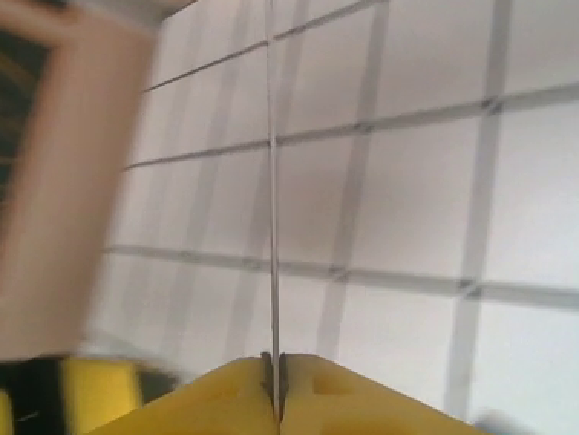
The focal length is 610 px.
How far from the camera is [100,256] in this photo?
0.729 m

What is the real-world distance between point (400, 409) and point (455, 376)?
9.98 inches

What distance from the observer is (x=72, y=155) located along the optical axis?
744 mm

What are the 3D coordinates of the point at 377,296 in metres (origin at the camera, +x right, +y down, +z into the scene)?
(0.052, 0.046, 0.365)

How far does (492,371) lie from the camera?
297 mm

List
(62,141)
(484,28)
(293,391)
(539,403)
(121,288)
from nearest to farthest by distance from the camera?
(293,391)
(539,403)
(484,28)
(121,288)
(62,141)

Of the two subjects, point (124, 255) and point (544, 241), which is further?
point (124, 255)

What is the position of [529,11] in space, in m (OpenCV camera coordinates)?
(0.130, -0.112, 0.325)

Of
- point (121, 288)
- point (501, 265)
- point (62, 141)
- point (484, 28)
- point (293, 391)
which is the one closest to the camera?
point (293, 391)

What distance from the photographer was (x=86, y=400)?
24.9 cm

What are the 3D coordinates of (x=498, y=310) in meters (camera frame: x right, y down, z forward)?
(0.101, 0.044, 0.301)

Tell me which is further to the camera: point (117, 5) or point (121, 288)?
point (117, 5)

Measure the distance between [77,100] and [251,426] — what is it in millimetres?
748

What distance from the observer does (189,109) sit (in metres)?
0.634

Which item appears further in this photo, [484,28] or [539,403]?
[484,28]

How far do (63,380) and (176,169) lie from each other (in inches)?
15.17

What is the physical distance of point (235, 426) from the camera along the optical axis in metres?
0.072

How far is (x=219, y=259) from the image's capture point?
51.4cm

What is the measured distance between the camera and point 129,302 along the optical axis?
63.4cm

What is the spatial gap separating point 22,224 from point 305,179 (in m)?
0.426

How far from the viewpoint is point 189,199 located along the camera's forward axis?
1.916 ft

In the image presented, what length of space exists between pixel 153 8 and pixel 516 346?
662mm

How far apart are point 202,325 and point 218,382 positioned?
437 mm
